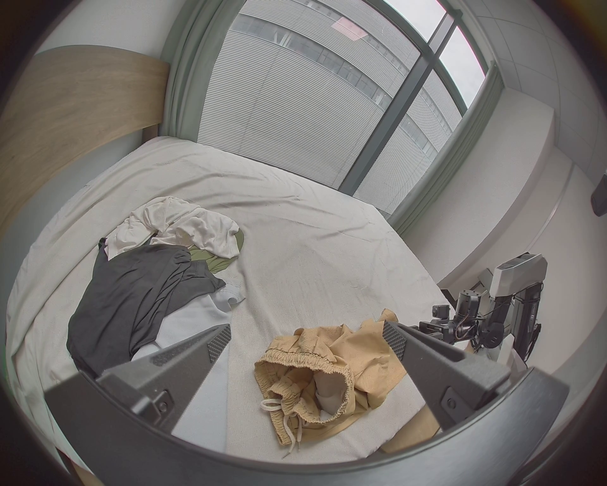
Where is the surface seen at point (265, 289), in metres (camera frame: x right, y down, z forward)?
(-0.092, 0.115, 0.392)

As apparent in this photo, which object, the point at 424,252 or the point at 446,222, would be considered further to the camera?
the point at 424,252

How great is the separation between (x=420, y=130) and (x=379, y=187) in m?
0.718

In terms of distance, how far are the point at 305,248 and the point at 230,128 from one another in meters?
1.049

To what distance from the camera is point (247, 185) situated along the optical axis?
0.722 meters

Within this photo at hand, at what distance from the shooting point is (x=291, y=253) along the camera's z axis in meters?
0.526

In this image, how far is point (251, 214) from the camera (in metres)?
0.579

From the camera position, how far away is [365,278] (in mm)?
608

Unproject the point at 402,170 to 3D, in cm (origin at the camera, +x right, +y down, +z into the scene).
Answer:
(100.8, -74.1, 142.3)

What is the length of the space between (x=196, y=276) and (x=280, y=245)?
0.281 metres

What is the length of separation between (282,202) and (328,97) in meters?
0.965

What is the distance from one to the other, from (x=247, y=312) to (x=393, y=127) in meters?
1.628

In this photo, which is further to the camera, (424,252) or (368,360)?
(424,252)

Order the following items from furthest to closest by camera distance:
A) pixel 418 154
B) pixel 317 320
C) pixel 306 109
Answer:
pixel 418 154 → pixel 306 109 → pixel 317 320

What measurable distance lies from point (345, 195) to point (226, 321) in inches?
54.58

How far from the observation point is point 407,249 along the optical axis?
117.4cm

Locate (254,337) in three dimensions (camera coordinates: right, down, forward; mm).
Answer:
(-100, 193, 300)

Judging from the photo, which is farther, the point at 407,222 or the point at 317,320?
the point at 407,222

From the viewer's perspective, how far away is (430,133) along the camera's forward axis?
46.45 inches

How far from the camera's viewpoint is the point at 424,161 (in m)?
1.380

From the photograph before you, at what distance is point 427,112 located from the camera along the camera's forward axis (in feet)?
3.394

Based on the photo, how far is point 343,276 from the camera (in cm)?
56.5

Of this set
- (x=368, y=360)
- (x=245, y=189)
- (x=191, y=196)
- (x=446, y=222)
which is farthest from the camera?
(x=446, y=222)
